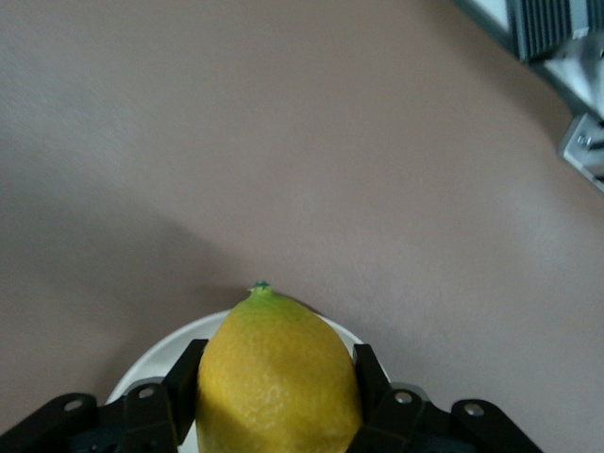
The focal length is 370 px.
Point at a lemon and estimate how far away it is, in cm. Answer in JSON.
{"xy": [277, 378], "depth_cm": 11.1}
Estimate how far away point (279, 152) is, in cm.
25.2
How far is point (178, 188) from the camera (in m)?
0.238
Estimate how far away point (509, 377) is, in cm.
30.2
